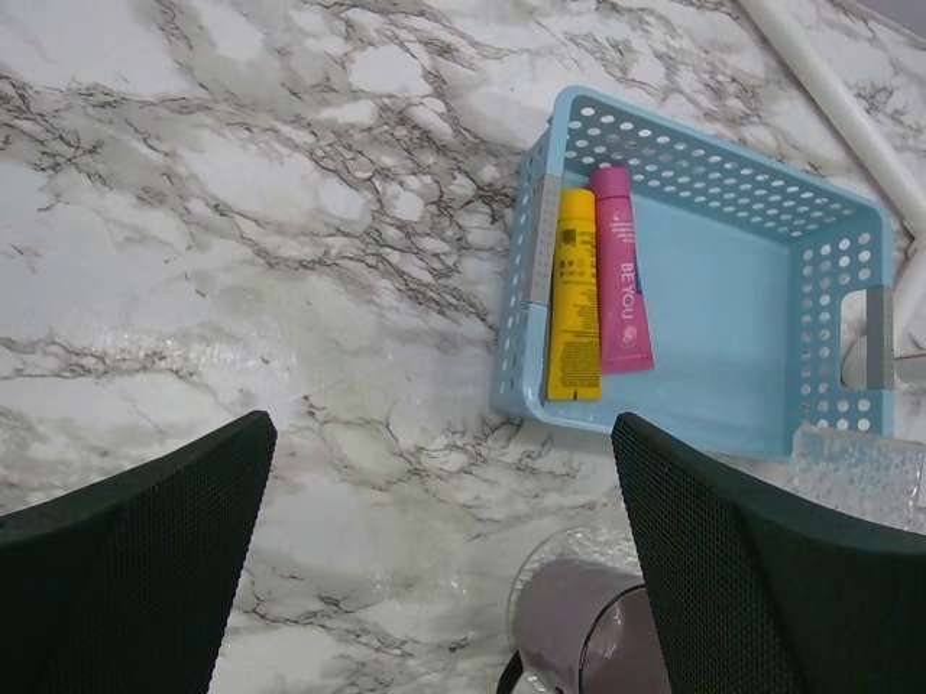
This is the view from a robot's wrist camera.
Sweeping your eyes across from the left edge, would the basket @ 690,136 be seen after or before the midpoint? After.
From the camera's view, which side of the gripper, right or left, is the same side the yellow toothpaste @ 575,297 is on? Right.
